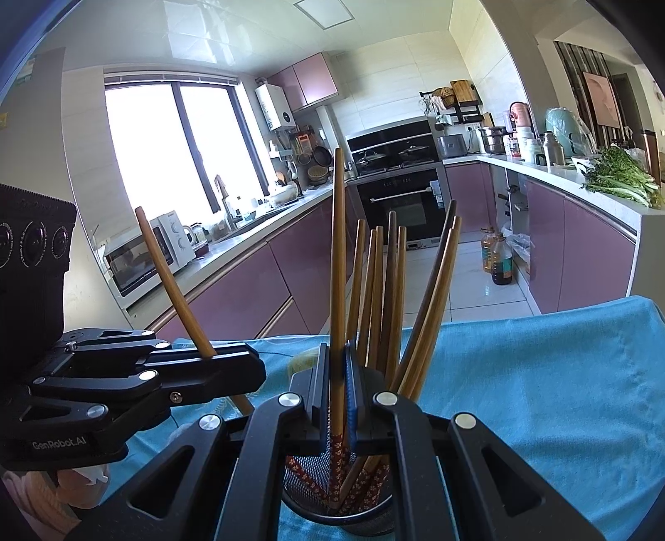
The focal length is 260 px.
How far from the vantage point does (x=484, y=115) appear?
1729mm

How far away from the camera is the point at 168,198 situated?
4.224 feet

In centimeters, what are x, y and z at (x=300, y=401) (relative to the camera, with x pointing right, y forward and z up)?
(-1.1, 7.7, -3.7)

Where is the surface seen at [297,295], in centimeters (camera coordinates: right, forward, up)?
(-19.2, 133.0, -3.7)

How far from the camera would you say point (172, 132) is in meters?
1.257

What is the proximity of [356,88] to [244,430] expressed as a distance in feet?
9.715

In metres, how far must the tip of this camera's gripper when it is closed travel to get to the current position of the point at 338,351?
0.019

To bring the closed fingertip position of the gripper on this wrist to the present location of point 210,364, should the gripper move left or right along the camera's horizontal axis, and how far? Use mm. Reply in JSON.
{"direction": "left", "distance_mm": 48}

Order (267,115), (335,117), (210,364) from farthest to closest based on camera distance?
(335,117) > (267,115) > (210,364)

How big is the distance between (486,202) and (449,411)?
220.3 centimetres

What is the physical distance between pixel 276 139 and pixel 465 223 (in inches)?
75.89

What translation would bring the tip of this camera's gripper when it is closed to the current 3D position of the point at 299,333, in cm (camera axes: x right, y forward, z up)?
(-17.8, 115.9, -19.5)

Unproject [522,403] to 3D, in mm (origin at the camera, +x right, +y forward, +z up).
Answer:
(177, 175, -108)

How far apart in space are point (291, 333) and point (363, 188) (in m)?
1.545

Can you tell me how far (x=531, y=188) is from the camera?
0.830m

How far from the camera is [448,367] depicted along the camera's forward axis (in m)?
0.246

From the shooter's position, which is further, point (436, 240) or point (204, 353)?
point (436, 240)

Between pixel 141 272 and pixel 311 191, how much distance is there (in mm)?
1739

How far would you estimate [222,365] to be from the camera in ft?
0.294

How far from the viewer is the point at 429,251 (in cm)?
219.0

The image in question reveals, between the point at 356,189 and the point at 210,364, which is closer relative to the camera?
the point at 210,364

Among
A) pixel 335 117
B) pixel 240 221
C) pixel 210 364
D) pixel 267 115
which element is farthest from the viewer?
pixel 335 117

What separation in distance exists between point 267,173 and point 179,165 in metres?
0.941

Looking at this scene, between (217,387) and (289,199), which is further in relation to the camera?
(289,199)

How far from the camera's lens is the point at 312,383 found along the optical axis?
89mm

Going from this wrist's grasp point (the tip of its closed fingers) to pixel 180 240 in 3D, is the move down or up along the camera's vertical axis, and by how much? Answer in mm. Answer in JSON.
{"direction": "up", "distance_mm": 233}

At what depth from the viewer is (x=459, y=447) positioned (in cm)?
5.6
